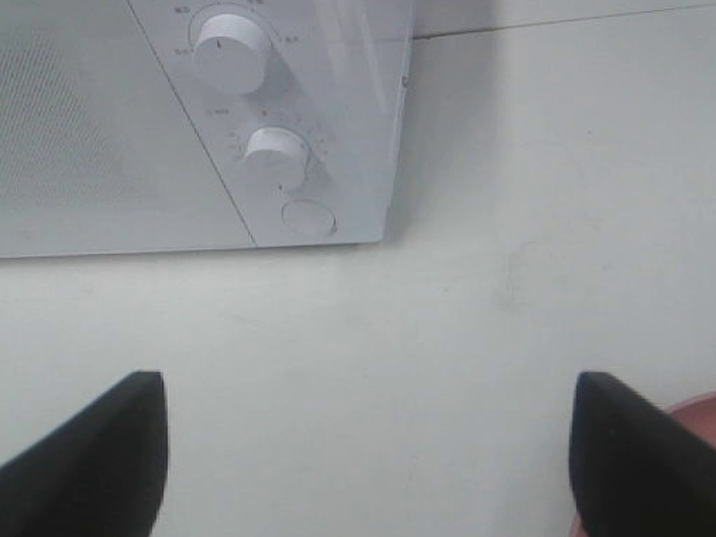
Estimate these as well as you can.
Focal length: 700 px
I'd like the distance from the camera to the surface at (x=388, y=384).
[1] 279 mm
[2] 429 mm
Answer: [2] 429 mm
So how far away from us is the surface at (x=636, y=181) in this picture?
[1] 482 mm
[2] 254 mm
Answer: [1] 482 mm
How far is it from the surface at (x=636, y=181) over to the surface at (x=240, y=298)?
[1] 286 mm
[2] 165 mm
[3] 95 mm
Answer: [1] 286 mm
how far past the surface at (x=661, y=315) is the surface at (x=620, y=150), depth-wise
[1] 174 mm
[2] 84 mm
[3] 41 mm
[4] 357 mm
Answer: [2] 84 mm
What is the direct line distance between the surface at (x=620, y=150) and the surface at (x=76, y=375)?
[1] 243 mm
[2] 86 mm
[3] 144 mm
[4] 410 mm
Answer: [4] 410 mm
